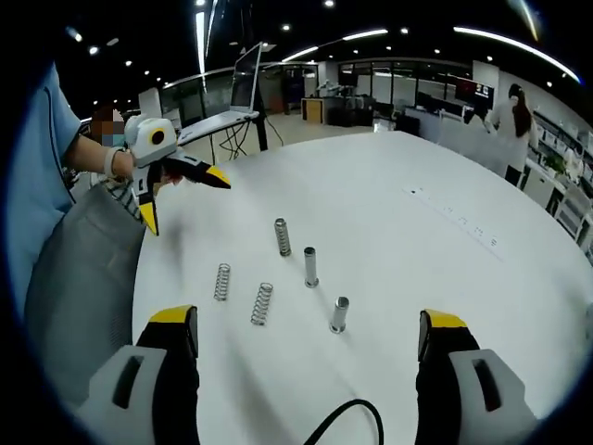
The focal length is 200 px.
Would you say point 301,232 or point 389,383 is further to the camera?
point 301,232

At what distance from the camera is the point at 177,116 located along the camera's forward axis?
4.07 metres

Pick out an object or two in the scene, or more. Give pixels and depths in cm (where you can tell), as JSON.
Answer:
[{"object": "black cable", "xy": [352, 403]}, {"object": "bare pins", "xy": [340, 314], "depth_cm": 15.9}]

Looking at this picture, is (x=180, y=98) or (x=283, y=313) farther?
(x=180, y=98)

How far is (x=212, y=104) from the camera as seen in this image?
4219 millimetres

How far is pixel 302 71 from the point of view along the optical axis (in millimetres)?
4534

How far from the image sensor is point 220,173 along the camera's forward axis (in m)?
0.28

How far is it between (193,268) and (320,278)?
0.19 m

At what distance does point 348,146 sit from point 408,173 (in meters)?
0.26

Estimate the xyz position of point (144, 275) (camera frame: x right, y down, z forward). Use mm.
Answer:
(-271, 83, 243)

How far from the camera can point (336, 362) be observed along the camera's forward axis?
15.6cm

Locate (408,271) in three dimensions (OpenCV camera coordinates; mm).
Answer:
(139, 60, 233)

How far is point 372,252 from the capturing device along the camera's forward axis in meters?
0.27

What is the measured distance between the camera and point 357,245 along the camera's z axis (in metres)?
0.28

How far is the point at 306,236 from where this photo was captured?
11.76 inches

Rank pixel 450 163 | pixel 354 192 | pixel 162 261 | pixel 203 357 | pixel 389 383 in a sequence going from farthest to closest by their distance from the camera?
pixel 450 163 → pixel 354 192 → pixel 162 261 → pixel 203 357 → pixel 389 383

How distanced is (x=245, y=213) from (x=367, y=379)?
326 millimetres

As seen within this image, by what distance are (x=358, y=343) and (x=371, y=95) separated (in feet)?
18.95
